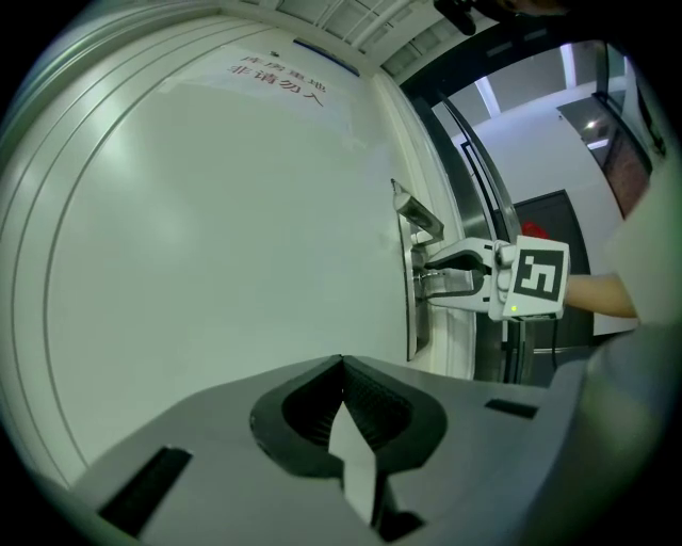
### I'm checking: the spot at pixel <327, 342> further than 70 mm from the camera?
yes

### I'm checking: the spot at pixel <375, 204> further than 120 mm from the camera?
yes

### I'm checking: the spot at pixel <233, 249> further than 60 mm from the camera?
yes

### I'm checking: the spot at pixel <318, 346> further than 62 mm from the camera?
yes

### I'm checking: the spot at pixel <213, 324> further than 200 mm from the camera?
no

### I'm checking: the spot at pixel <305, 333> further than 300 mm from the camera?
no

